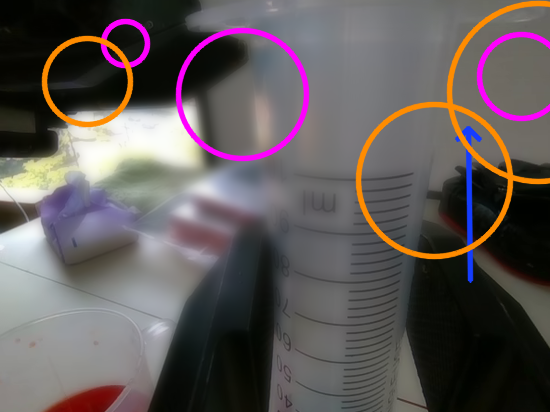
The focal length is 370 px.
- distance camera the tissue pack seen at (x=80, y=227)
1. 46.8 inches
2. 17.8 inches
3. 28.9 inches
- 2
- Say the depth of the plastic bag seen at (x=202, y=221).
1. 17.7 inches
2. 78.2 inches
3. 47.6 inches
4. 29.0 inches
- 1
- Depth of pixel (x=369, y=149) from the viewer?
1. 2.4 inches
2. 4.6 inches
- 1
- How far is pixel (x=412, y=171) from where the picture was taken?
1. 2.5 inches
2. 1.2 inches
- 1
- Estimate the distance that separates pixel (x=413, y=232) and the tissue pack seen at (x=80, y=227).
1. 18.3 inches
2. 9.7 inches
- 1
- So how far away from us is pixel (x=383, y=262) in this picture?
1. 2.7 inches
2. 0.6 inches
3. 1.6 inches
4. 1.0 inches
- 1
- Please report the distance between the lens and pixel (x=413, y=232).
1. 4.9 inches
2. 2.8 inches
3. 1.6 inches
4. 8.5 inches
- 2
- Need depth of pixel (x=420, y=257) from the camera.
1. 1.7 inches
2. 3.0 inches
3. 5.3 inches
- 2
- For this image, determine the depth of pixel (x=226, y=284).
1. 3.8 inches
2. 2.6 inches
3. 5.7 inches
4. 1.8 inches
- 2
